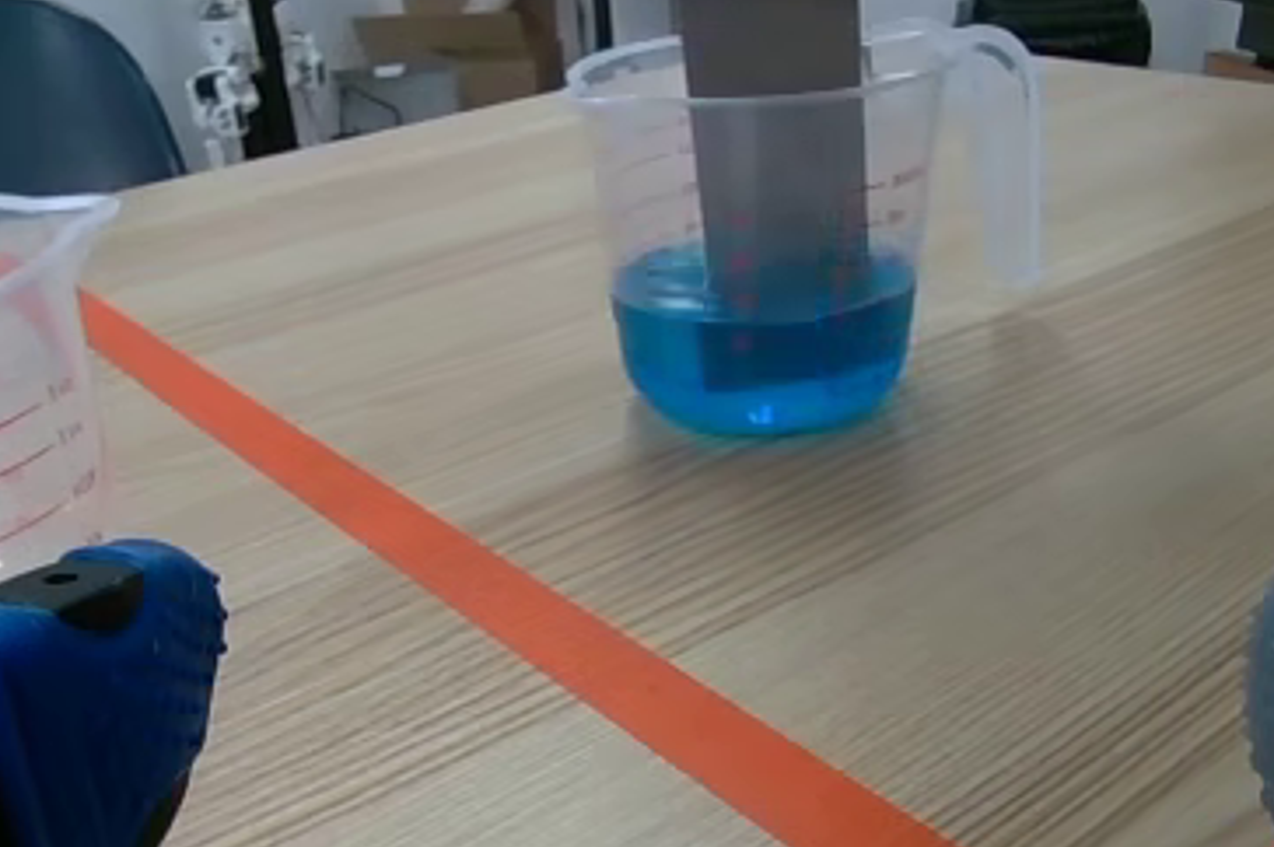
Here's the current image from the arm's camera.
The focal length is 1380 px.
Give me the range from the camera to the blue solution.
335 mm
For my lab report, what is the width of the blue solution?
39 mm
longest dimension the blue solution
72 mm
